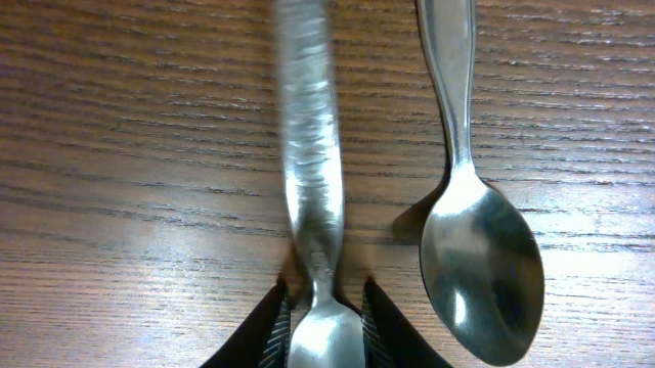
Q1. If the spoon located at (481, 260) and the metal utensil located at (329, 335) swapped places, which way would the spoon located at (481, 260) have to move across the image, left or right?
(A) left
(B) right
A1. A

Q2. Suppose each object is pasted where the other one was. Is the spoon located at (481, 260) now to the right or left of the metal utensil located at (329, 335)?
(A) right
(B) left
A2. B

